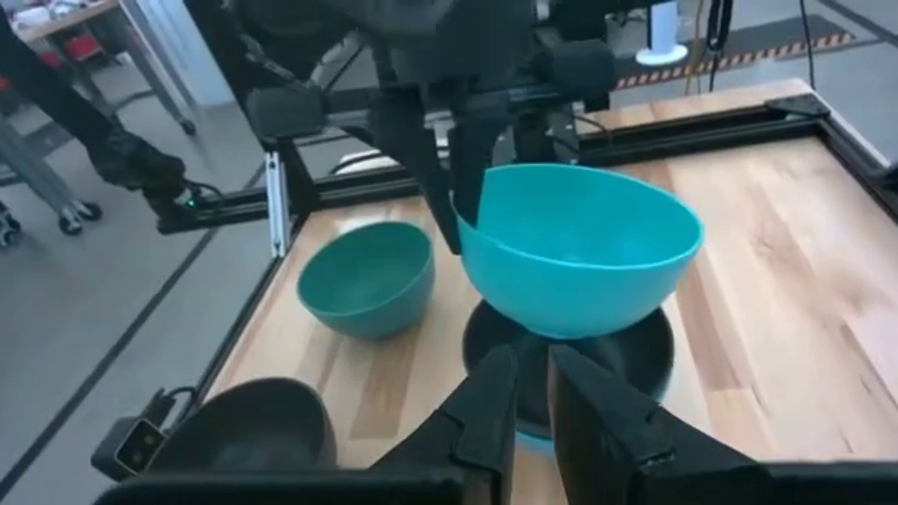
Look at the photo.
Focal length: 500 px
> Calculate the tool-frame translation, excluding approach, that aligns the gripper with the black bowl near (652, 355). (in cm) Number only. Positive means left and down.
[-11.4, 12.5]
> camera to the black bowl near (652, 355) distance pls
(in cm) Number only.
36.2
